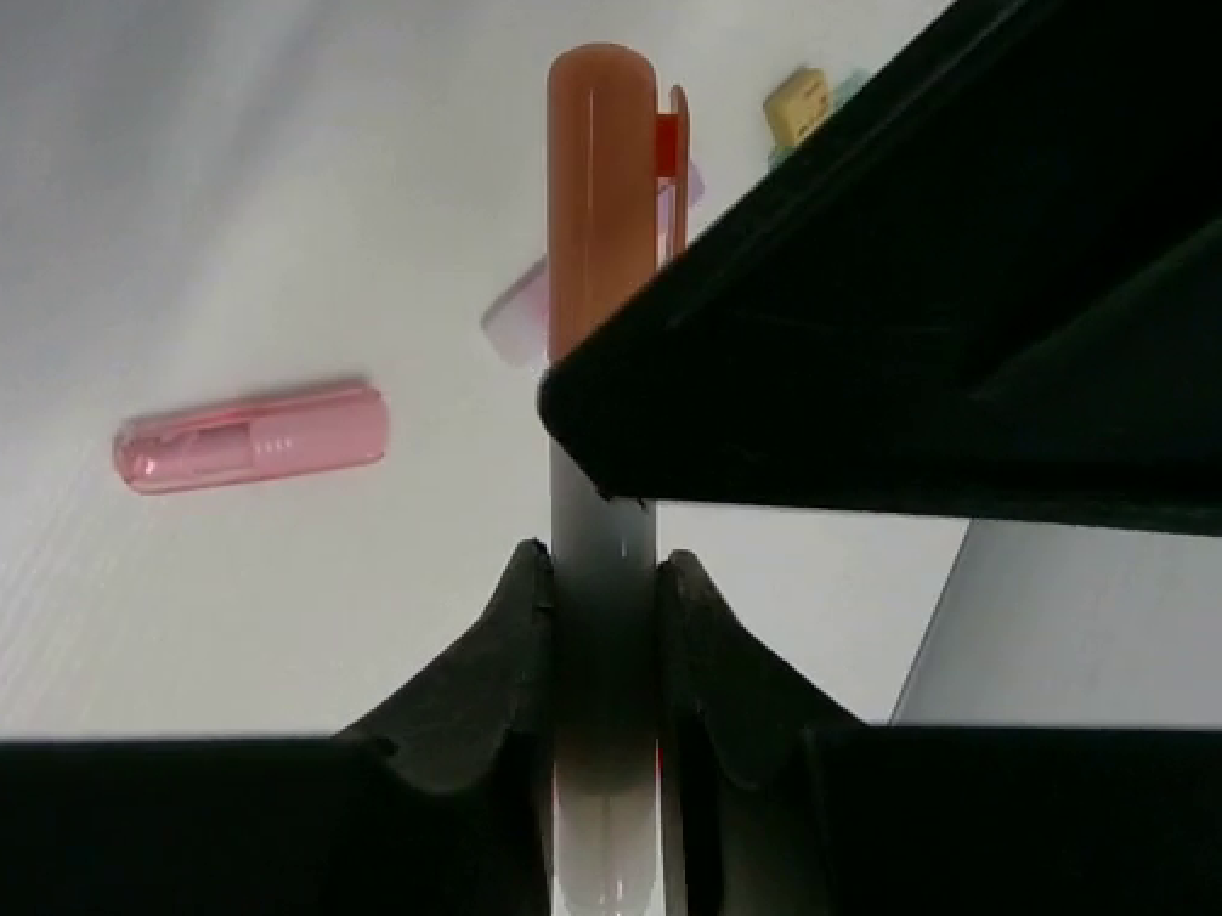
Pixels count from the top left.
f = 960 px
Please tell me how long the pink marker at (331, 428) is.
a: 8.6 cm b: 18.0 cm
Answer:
a
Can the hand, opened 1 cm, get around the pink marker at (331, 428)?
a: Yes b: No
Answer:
b
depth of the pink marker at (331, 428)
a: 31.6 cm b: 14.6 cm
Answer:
a
